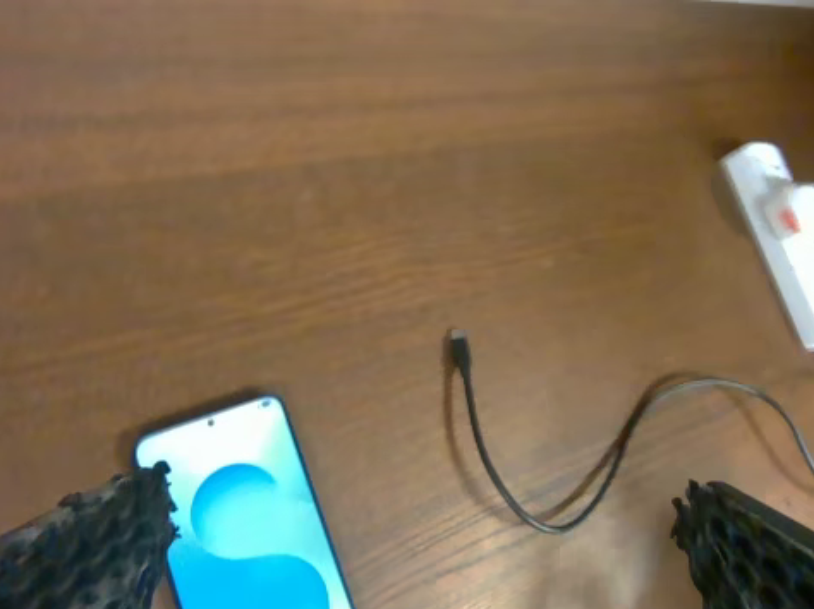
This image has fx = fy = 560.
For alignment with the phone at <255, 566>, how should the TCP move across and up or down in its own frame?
Left by 8.8 cm / down by 16.0 cm.
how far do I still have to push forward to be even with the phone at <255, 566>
11.7 cm.
